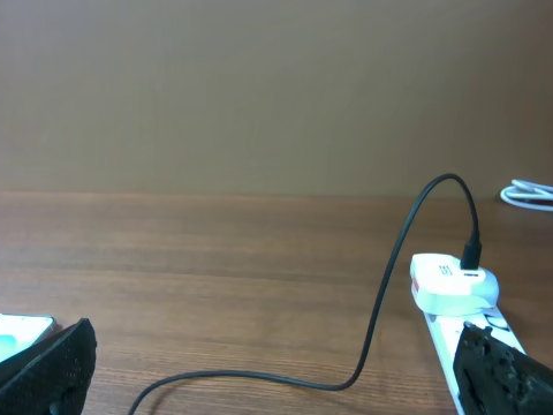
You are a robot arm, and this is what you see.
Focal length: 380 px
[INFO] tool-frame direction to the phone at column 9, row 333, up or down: down
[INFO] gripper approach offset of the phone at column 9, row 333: 192 mm
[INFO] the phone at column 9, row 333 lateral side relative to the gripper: left
